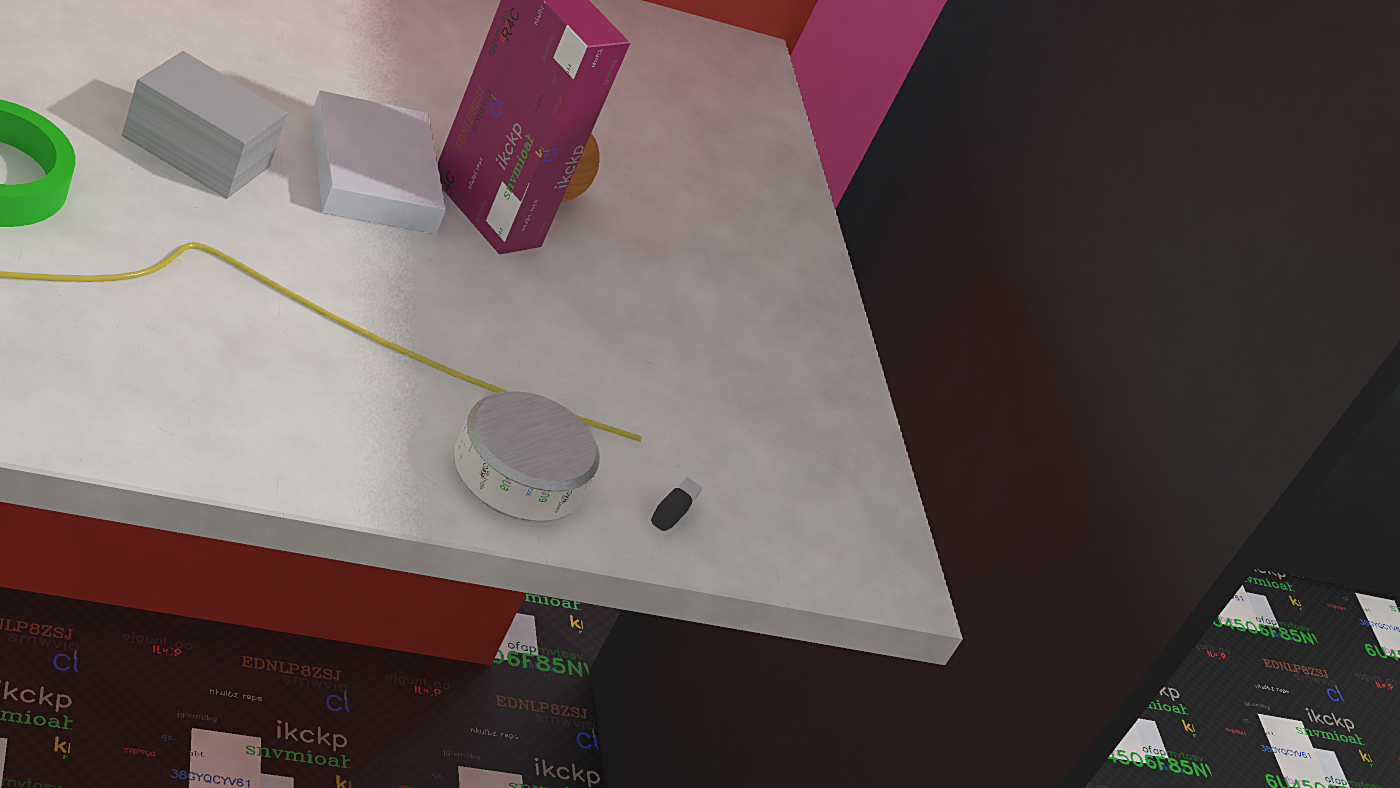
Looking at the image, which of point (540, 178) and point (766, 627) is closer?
point (766, 627)

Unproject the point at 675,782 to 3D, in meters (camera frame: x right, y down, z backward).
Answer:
(-0.024, 0.383, -2.153)

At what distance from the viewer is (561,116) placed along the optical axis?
143.8 cm

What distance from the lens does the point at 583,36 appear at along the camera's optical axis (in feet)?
4.627

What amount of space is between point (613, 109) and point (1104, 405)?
1.489ft

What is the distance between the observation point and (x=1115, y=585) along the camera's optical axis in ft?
4.864

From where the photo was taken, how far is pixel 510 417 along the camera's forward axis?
4.354 feet

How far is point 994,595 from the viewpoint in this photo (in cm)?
163.4

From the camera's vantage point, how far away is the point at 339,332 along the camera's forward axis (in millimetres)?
1380

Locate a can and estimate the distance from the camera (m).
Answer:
(526, 456), 1.306 m

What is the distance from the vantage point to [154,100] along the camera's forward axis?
1419 mm

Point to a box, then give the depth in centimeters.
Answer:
[529, 116], 145.6 centimeters

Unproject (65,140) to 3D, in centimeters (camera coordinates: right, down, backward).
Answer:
(-40.1, -16.0, -137.8)

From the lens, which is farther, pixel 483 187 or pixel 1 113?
pixel 483 187

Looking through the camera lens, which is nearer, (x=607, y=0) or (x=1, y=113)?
(x=1, y=113)

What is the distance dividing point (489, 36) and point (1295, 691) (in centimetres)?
185.5

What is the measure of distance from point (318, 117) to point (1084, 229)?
56.4cm

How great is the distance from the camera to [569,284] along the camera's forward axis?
59.59 inches

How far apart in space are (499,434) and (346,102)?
342 mm
